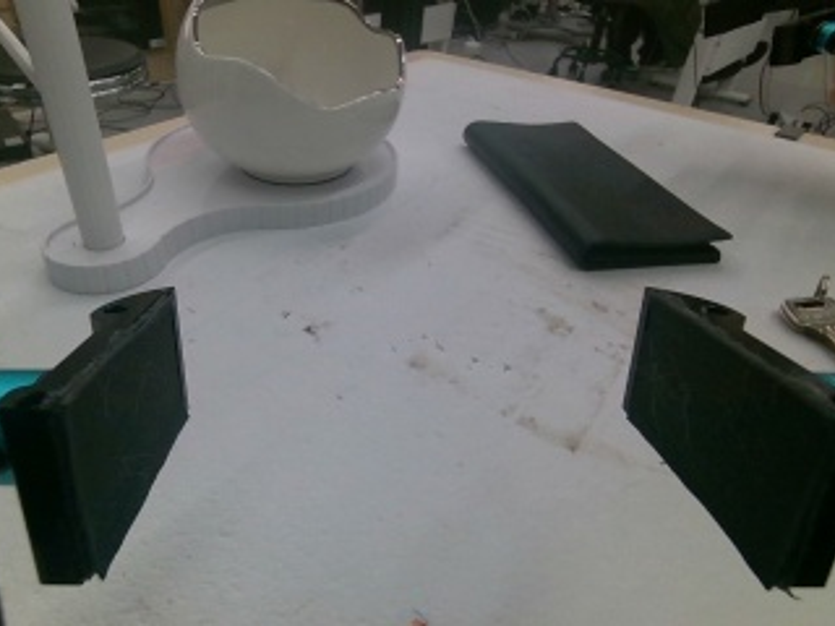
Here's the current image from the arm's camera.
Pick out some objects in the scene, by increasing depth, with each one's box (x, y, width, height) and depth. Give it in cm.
1. white stand: [16, 0, 109, 250]; 22.3 cm
2. white ceramic bowl: [177, 0, 227, 183]; 28.7 cm
3. white stand: [44, 128, 353, 167]; 33.1 cm
4. black folded wallet: [464, 120, 267, 149]; 33.3 cm

